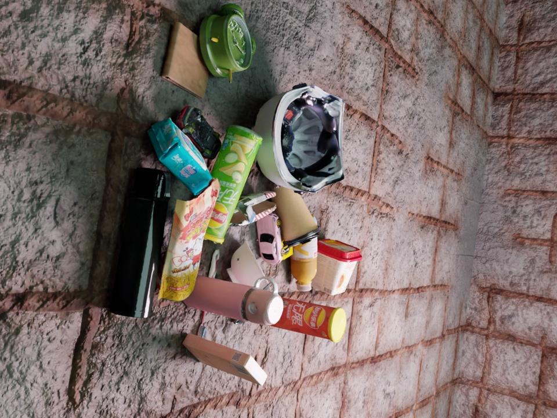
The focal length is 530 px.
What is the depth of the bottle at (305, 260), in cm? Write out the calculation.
Edges: (307, 242), (304, 291)
Physical size across the line of sight ≈ 12.2 cm
Size in pixels = √((307 - 304)² + (291 - 242)²) = 49 px
Distance = focal length · physical size / size in pixels = 530 · 12.2 / 49 = 132.0 cm
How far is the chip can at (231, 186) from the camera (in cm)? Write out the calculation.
Edges: (248, 128), (205, 239)
Physical size across the line of sight ≈ 22.4 cm
Size in pixels = √((248 - 205)² + (239 - 128)²) = 119 px
Distance = focal length · physical size / size in pixels = 530 · 22.4 / 119 = 99.8 cm
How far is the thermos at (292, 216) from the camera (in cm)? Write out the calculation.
Edges: (283, 187), (300, 244)
Physical size across the line of sight ≈ 13.5 cm
Size in pixels = √((300 - 283)² + (244 - 187)²) = 59 px
Distance = focal length · physical size / size in pixels = 530 · 13.5 / 59 = 121.3 cm
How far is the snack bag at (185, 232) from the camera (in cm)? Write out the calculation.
Edges: (212, 179), (180, 301)
Physical size across the line of sight ≈ 21.5 cm
Size in pixels = √((212 - 180)² + (301 - 179)²) = 126 px
Distance = focal length · physical size / size in pixels = 530 · 21.5 / 126 = 90.4 cm
